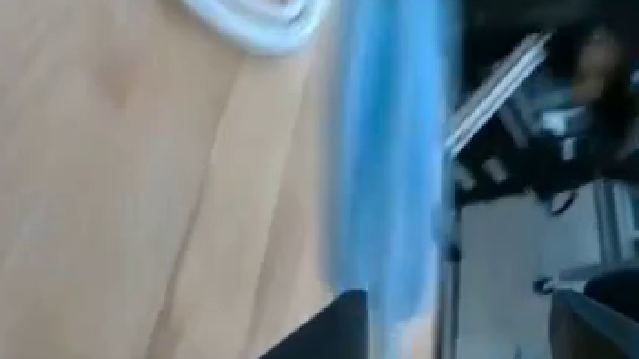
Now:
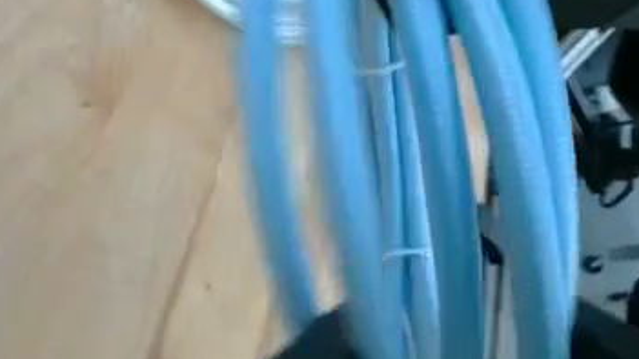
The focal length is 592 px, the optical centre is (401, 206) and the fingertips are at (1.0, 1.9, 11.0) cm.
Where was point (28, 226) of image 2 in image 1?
[59, 194]
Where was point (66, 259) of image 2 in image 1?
[91, 225]
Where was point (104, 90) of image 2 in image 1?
[117, 82]
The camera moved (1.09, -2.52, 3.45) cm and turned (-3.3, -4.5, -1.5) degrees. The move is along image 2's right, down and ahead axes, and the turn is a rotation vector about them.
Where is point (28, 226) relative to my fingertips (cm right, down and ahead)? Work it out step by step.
Same point in image 1: (59, 194)
Lens distortion: small
With the camera's turn undone = (59, 194) rotated by (3.3, 4.5, 1.5) degrees = (118, 153)
Disparity in x = 118 - 28 = 90 px
Pixels from centre = 118 - 401 = -283 px
Depth = (focal length * move right - pixels from centre * move ahead) / disparity = (592 * 1.09 - (-283) * 3.45) / 90 = (645.28 - (-976.35)) / 90 = 1621.63 / 90 = 18.0 cm
Right of the camera ≈ -11.5 cm
Down from the camera ≈ 0.6 cm
From the fingertips = (right, down, depth) - fingertips = (-11.5, 0.6, 18.0) - (1.0, 1.9, 11.0) = (-12.5, -1.3, 7.0) cm
Between the fingers? no
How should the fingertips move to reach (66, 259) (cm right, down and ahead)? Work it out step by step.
Same point in image 1: (91, 225)
Lens distortion: small
With the camera's turn undone = (91, 225) rotated by (3.3, 4.5, 1.5) degrees = (148, 184)
Disparity in x = 148 - 66 = 82 px
Pixels from centre = 148 - 401 = -253 px
Depth = (focal length * move right - pixels from centre * move ahead) / disparity = (592 * 1.09 - (-253) * 3.45) / 82 = (645.28 - (-872.85)) / 82 = 1518.13 / 82 = 18.5 cm
Right of the camera = (x - centre x) * depth / focal length = (66 - 401) * 18.5 / 592 = -10.5 cm
Down from the camera = (y - centre y) * depth / focal length = (259 - 206) * 18.5 / 592 = 1.7 cm
From the fingertips = (right, down, depth) - fingertips = (-10.5, 1.7, 18.5) - (1.0, 1.9, 11.0) = (-11.5, -0.2, 7.5) cm
Between the fingers? no
